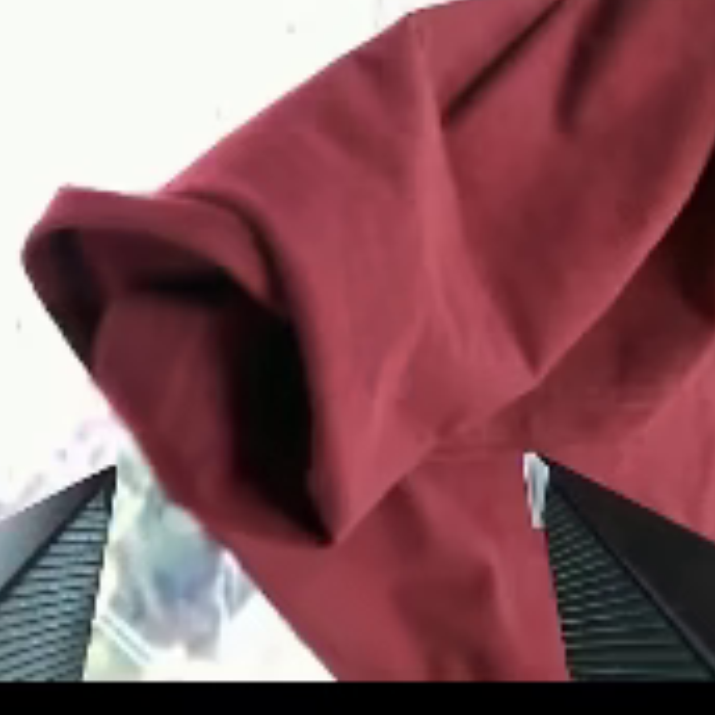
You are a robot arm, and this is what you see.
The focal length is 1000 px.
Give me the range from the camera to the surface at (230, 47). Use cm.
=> About 24.4 cm.
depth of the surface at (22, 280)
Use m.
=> About 0.225 m.
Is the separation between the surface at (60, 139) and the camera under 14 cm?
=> No.
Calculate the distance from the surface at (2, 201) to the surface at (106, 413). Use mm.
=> About 58 mm.
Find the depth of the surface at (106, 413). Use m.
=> About 0.245 m.
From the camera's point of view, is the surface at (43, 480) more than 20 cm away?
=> Yes.
